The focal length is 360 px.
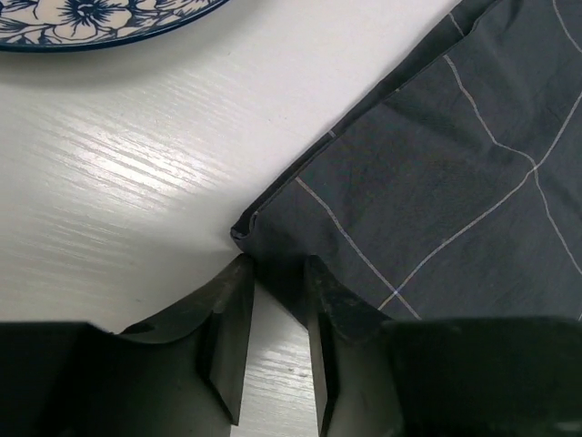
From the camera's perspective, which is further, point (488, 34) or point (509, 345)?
point (488, 34)

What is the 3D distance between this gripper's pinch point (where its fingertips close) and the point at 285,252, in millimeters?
6

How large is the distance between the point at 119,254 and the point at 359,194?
0.342 feet

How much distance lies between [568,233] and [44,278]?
25.9 centimetres

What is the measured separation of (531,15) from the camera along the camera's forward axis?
0.630ft

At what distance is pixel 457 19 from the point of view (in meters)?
0.178

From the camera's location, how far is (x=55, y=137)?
5.21 inches

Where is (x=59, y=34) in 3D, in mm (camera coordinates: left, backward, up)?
(75, -112, 60)

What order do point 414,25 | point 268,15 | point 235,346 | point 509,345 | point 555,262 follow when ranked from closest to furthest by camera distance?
point 509,345 → point 235,346 → point 268,15 → point 414,25 → point 555,262

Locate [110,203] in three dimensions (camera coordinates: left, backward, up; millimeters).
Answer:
(71, -138, 8)

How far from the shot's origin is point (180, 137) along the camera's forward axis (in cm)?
14.5

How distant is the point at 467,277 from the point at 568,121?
0.110 m

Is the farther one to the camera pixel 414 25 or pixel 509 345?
pixel 414 25

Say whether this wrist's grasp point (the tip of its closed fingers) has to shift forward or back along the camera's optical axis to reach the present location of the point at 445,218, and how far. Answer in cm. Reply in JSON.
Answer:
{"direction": "forward", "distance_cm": 2.6}

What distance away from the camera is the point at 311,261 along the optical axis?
133mm

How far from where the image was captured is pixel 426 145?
17.2 cm

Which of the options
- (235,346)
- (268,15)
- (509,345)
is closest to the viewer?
(509,345)

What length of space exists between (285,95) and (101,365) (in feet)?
0.456

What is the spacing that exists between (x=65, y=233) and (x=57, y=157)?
1.14 inches

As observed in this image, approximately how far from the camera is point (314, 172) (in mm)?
156

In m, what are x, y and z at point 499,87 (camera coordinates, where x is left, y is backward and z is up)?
(-0.109, -0.186, 0.072)

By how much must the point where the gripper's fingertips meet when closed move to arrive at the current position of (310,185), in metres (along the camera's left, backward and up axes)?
(-0.013, -0.006, 0.033)

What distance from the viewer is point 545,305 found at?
19.5 cm

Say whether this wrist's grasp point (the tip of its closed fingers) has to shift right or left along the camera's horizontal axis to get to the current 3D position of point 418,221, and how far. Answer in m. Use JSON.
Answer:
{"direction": "right", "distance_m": 0.066}

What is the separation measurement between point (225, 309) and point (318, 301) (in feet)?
0.081

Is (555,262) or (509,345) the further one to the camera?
(555,262)

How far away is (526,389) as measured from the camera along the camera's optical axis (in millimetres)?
31
